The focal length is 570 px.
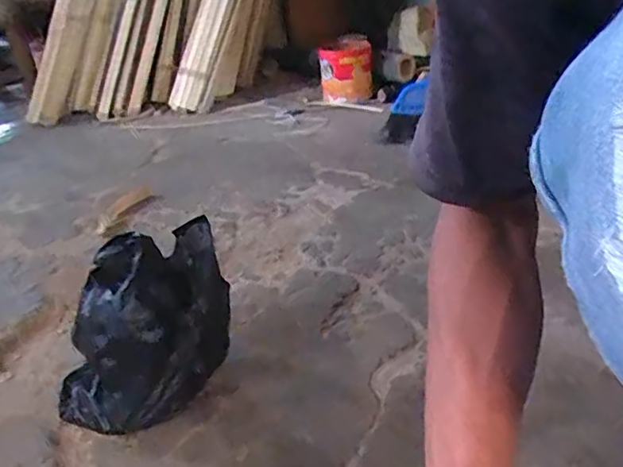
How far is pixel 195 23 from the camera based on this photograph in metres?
1.625

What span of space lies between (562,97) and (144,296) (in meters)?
0.461

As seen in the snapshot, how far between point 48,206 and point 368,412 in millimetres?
938

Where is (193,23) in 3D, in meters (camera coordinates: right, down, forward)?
(-0.338, -0.602, 1.626)

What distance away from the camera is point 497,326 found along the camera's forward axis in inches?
14.19

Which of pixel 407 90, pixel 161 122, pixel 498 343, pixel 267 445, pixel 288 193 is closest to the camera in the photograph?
pixel 498 343

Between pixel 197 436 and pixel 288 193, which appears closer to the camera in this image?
pixel 197 436

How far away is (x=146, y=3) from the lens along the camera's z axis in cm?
158.0

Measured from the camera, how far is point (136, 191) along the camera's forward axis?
1200 millimetres

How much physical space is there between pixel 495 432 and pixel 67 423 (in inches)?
19.33

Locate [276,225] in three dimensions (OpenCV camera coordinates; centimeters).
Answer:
(-6.4, -1.5, 103.5)

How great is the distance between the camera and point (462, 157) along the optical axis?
0.333 meters

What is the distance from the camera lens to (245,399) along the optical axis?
2.035 feet

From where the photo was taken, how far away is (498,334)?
0.359m

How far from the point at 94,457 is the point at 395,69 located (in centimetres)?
135.5

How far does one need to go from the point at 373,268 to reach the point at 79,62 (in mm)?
1241

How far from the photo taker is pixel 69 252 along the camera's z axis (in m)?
1.005

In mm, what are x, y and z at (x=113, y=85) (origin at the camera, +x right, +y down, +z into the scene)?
(-574, -429, 1643)

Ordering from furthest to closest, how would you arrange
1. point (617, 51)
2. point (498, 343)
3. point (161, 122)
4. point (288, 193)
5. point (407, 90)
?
1. point (161, 122)
2. point (407, 90)
3. point (288, 193)
4. point (498, 343)
5. point (617, 51)

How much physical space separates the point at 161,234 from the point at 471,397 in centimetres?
82.6

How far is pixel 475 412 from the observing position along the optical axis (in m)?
0.333

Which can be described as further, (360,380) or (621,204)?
(360,380)

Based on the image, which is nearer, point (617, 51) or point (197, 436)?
point (617, 51)
